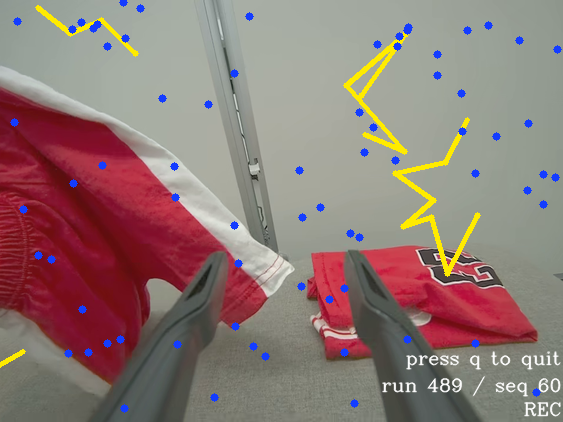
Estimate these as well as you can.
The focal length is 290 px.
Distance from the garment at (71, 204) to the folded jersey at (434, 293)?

about 32.3 centimetres

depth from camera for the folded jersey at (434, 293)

about 27.8 centimetres

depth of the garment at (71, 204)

about 20.9 centimetres

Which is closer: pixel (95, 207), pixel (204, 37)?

pixel (95, 207)

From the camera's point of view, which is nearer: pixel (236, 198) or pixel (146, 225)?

pixel (146, 225)

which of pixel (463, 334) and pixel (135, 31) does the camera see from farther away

pixel (135, 31)

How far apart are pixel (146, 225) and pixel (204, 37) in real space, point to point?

about 56.3 centimetres

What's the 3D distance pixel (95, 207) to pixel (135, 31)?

about 57.6 centimetres

